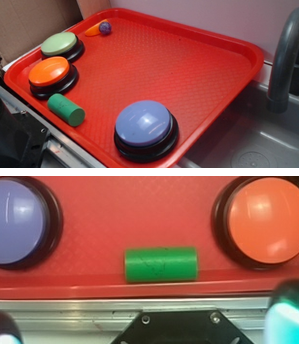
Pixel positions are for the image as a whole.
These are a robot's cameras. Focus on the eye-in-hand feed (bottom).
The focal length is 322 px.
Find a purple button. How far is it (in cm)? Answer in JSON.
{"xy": [9, 222], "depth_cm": 25.9}
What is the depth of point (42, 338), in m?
0.282
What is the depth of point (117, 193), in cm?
29.5
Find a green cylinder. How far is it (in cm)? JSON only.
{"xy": [160, 264], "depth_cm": 27.0}
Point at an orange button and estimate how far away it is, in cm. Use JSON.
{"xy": [270, 220], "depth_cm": 26.2}
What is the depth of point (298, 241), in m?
0.262
